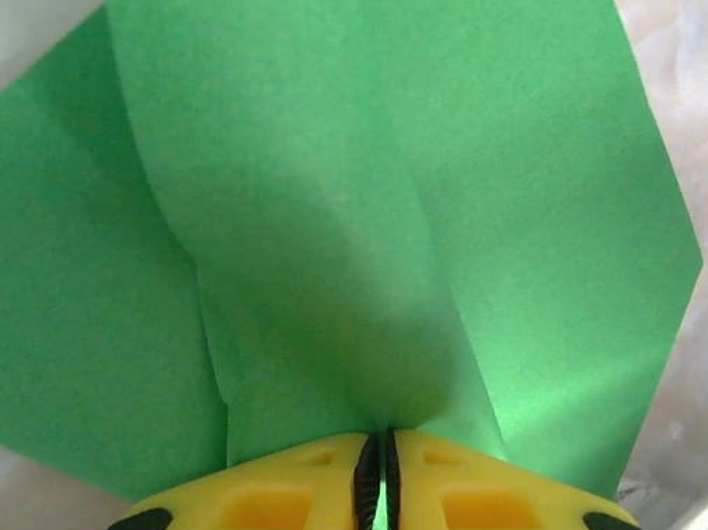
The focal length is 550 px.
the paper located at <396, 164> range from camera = 3 inches.
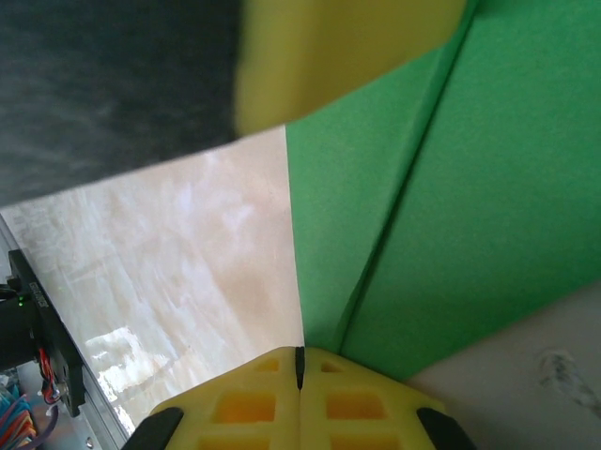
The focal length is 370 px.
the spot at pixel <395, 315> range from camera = 3 inches.
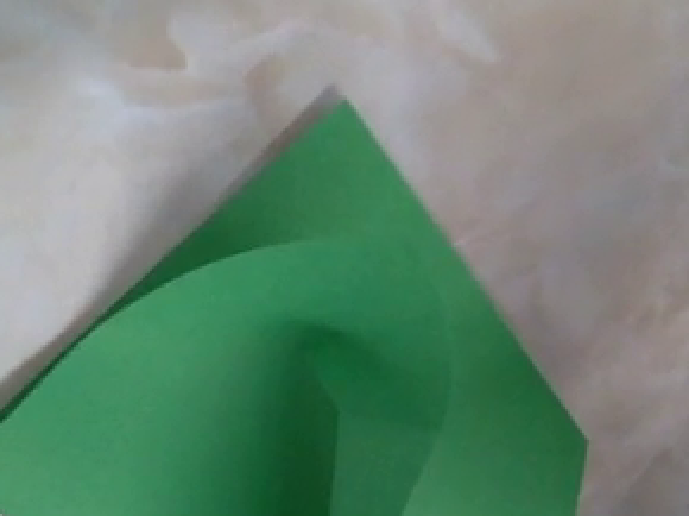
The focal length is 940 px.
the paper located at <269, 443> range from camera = 7 inches.
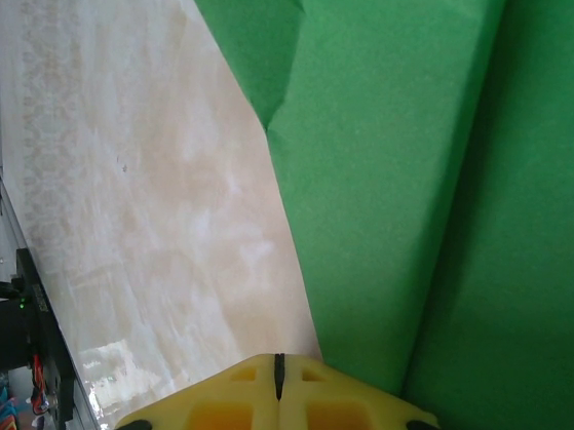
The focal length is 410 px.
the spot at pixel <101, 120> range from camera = 8 inches.
